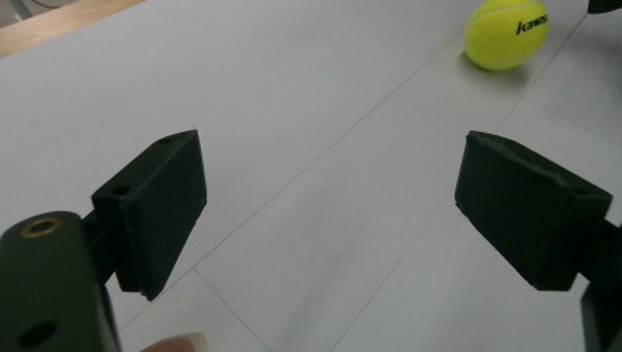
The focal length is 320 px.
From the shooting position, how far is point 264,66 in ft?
1.00

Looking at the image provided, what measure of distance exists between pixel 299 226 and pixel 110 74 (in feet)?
0.75

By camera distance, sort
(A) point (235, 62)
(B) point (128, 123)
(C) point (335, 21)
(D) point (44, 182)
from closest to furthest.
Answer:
1. (D) point (44, 182)
2. (B) point (128, 123)
3. (A) point (235, 62)
4. (C) point (335, 21)

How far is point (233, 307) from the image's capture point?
0.18m

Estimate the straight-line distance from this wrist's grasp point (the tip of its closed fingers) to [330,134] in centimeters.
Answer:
15.3

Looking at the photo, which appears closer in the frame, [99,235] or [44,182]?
[99,235]

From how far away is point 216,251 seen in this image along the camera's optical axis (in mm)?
196

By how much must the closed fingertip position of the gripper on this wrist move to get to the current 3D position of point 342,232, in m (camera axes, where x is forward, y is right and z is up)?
(0.101, 0.016, -0.041)

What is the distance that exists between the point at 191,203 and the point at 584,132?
32.9cm

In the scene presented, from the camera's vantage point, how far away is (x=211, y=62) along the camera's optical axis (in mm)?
303

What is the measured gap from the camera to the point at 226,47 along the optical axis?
1.042 feet

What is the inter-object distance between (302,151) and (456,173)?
0.389 ft

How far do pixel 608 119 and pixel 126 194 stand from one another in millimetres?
379

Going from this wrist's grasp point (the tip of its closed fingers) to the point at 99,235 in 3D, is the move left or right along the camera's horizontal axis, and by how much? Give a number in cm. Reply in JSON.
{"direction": "left", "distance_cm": 5.1}

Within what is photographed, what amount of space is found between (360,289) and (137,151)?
0.19 m

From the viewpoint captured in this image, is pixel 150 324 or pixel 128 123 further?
pixel 128 123

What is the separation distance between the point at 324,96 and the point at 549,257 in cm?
23.4

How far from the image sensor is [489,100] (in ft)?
0.96

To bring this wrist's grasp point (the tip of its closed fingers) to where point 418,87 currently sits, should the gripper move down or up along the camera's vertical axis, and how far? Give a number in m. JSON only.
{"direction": "up", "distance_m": 0.079}

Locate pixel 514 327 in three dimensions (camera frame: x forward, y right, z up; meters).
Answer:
(0.179, 0.115, -0.086)

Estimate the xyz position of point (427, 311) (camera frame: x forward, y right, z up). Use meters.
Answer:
(0.182, 0.067, -0.078)

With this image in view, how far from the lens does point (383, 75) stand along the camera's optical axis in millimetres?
305

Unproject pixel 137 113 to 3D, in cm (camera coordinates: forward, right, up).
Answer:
(26.0, -14.3, 5.2)

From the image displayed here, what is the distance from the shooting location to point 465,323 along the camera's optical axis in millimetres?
180

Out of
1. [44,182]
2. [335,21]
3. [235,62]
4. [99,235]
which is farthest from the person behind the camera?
[335,21]

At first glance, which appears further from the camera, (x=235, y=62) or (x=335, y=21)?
(x=335, y=21)

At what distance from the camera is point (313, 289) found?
7.33 inches
